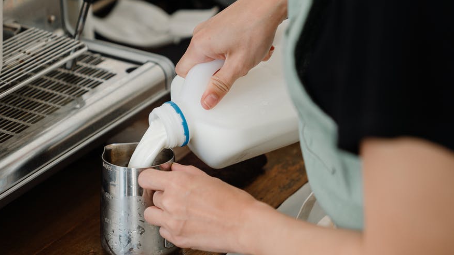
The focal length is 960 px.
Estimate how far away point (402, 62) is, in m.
0.61
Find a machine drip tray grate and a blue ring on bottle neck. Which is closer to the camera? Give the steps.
Machine drip tray grate: at (15, 66), depth ≈ 99.3 cm
Blue ring on bottle neck: at (183, 122), depth ≈ 87.9 cm
Depths: 87.9 < 99.3
Answer: blue ring on bottle neck
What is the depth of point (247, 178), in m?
1.07
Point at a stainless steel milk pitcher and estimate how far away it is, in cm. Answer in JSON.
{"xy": [128, 206], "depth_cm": 87.6}
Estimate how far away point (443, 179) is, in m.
0.62
